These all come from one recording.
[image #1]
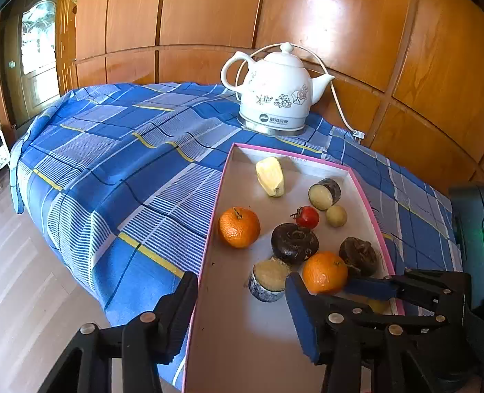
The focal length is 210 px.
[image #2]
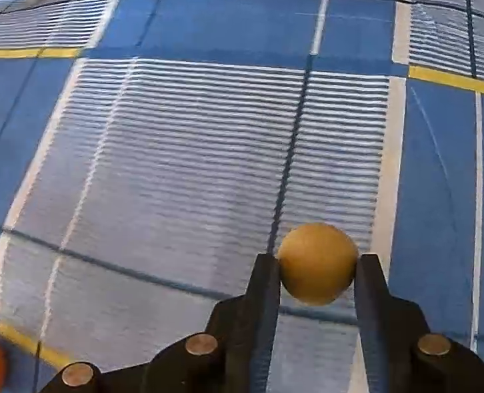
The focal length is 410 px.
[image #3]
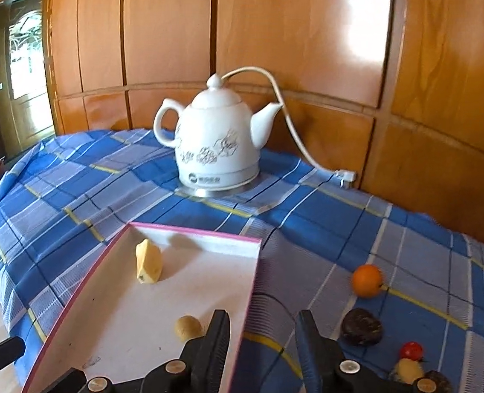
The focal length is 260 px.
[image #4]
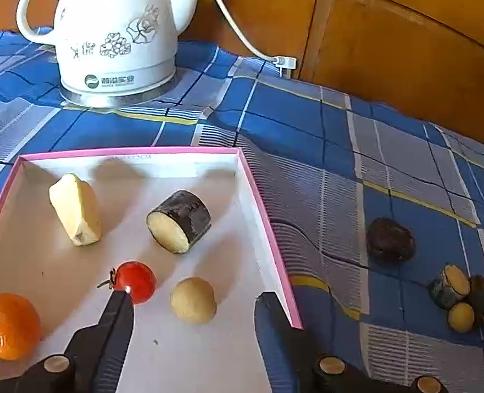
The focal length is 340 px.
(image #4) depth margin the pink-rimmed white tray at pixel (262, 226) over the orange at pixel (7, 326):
94 millimetres
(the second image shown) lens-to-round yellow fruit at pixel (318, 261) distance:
114 millimetres
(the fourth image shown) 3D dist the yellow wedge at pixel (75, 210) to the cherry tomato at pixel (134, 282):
62 millimetres
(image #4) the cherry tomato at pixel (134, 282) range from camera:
182 millimetres
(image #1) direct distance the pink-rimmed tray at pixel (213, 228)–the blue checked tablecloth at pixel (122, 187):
124 millimetres
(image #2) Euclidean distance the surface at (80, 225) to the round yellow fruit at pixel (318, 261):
115 millimetres
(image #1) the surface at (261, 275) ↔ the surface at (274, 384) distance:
90 millimetres
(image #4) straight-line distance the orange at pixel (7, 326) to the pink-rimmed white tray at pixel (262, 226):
169 millimetres
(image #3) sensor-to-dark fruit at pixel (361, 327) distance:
209 millimetres
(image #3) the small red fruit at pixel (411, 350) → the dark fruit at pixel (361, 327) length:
63 millimetres
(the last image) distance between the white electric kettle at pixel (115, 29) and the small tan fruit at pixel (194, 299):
276 millimetres
